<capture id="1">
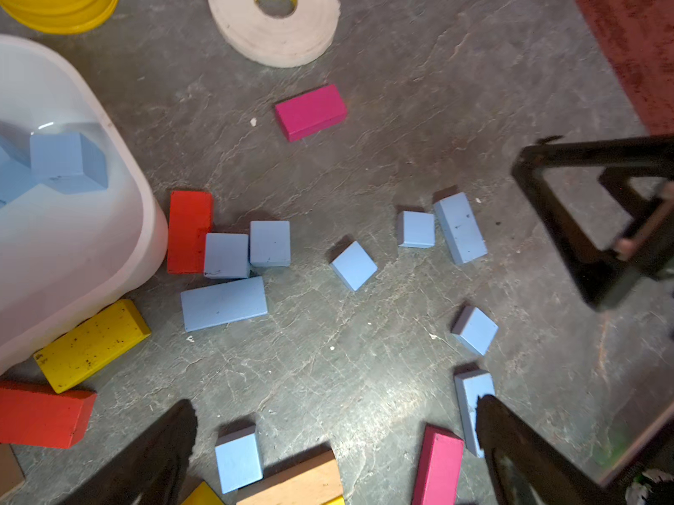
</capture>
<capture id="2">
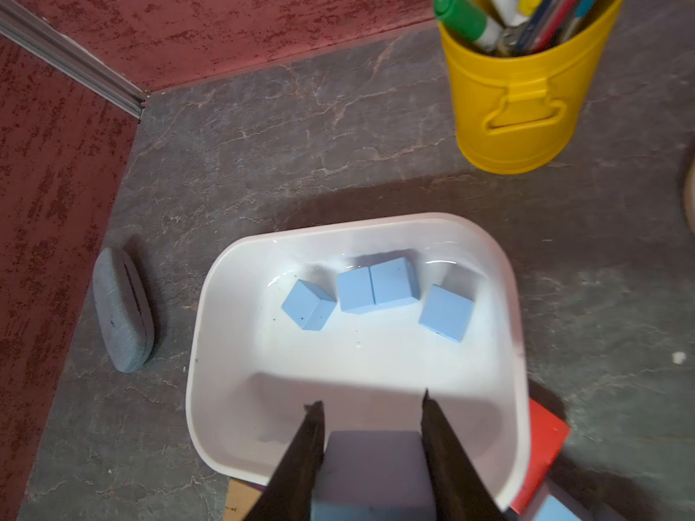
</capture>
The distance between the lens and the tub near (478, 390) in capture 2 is 8.1 in.
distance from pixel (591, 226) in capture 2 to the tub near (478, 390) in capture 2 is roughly 5.4 in
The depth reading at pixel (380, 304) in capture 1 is 10.1 in.
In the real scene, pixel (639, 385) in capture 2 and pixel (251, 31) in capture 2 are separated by 19.9 in, point to point.
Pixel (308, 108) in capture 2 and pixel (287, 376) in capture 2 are 10.8 in apart.
